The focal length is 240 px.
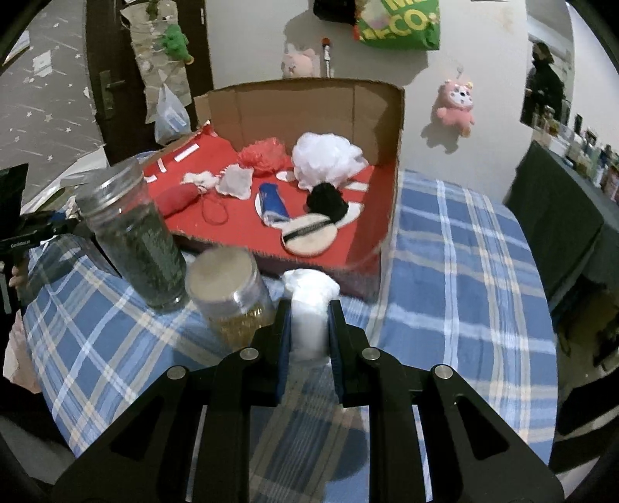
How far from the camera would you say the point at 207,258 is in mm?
121

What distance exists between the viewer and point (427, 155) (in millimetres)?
1005

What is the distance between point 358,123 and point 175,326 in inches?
13.78

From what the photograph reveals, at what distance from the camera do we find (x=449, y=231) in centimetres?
24.1

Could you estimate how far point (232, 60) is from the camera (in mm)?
1064

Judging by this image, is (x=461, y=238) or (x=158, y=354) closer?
(x=158, y=354)

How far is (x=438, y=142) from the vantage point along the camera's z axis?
935 mm

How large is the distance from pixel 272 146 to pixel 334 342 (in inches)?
12.09

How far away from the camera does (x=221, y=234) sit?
9.83 inches

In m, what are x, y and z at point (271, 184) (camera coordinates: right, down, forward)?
(-0.046, -0.079, 0.296)

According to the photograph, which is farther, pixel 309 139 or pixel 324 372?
pixel 309 139

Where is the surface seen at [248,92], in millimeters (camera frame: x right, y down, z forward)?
(-102, -267, 342)

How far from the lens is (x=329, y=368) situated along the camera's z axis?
0.146 meters

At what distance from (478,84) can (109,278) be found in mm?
1301

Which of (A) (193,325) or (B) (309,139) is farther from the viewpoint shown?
(B) (309,139)

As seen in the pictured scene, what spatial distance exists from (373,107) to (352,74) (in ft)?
2.845

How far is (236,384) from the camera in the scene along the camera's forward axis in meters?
0.061

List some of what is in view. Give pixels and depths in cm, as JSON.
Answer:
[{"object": "smooth white wad", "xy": [310, 306], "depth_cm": 11.0}, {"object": "gold-filled jar", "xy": [232, 294], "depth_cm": 10.5}]
